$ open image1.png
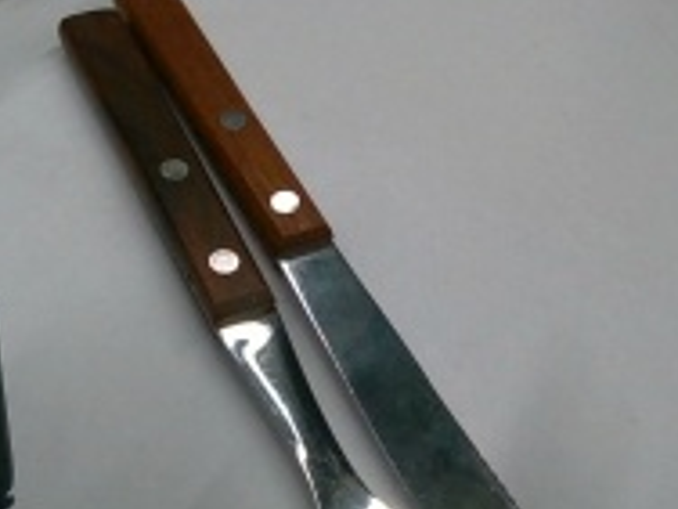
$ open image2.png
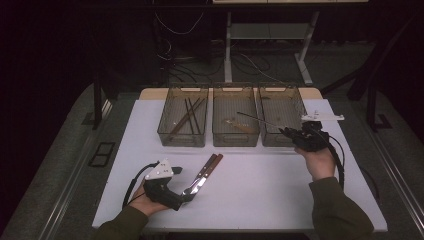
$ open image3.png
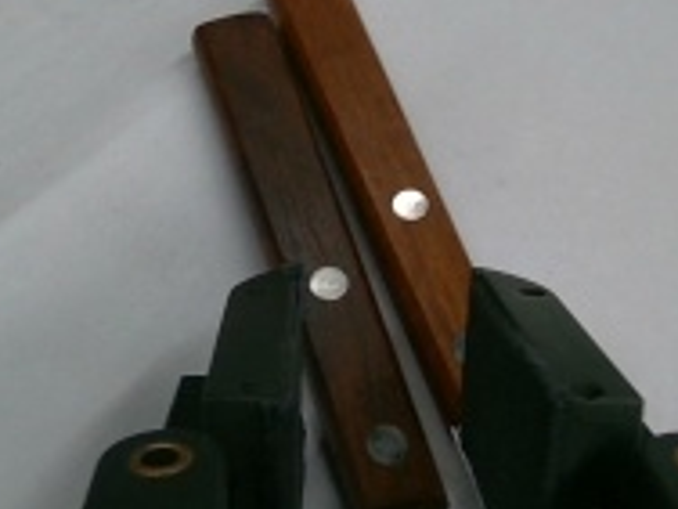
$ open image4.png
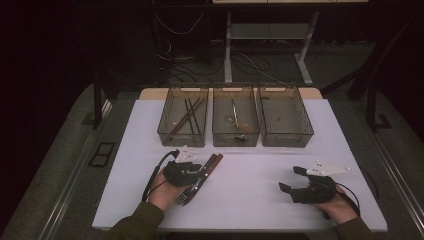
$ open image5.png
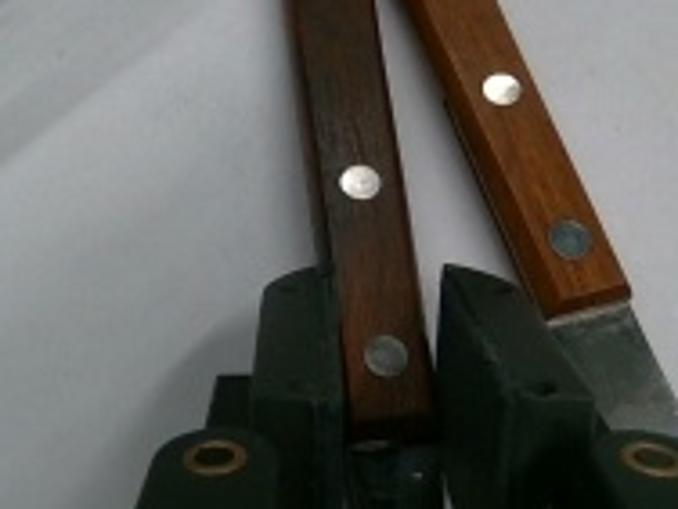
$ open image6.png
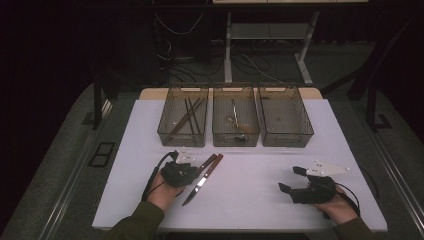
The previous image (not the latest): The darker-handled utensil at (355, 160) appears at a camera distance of 101 millimetres.
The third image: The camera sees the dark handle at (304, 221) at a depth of 115 millimetres.
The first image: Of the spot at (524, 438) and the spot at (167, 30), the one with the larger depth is the spot at (167, 30).
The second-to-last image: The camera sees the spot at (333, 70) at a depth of 108 millimetres.
